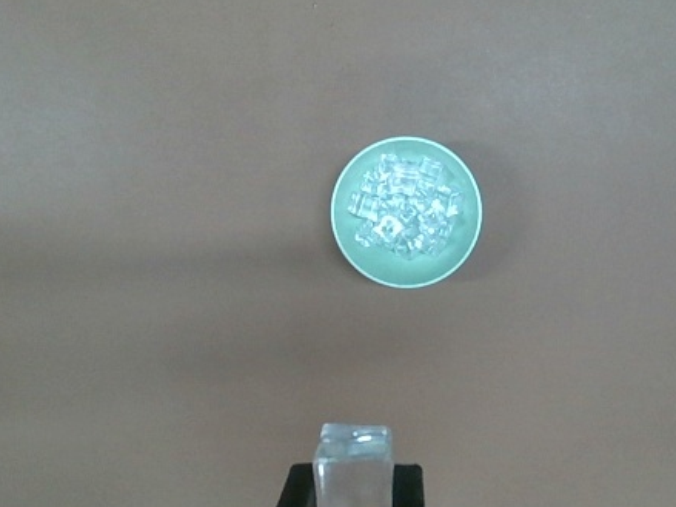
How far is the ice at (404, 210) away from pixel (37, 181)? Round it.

roughly 38 cm

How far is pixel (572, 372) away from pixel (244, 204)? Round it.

roughly 37 cm

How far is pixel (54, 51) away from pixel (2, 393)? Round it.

roughly 38 cm

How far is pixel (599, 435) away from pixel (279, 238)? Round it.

roughly 39 cm

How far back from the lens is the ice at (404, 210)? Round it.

Close to 56 cm.

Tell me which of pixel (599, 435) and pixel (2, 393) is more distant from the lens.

I'd go with pixel (2, 393).

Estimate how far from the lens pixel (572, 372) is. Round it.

Somewhere near 58 cm.

